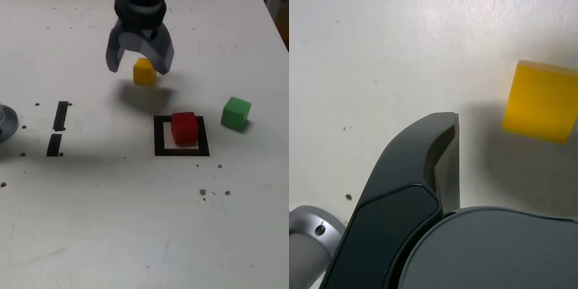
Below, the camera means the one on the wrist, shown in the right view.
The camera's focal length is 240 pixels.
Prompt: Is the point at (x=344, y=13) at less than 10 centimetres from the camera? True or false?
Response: false

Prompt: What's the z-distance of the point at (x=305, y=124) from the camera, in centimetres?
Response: It's roughly 25.9 centimetres from the lens.

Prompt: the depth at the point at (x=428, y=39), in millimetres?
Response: Roughly 174 millimetres.

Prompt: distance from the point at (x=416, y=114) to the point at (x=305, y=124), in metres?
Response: My estimate is 0.134 metres.

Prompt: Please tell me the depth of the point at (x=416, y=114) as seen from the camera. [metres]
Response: Somewhere near 0.205 metres.

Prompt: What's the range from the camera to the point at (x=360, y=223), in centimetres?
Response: The point at (x=360, y=223) sits about 6.9 centimetres away.

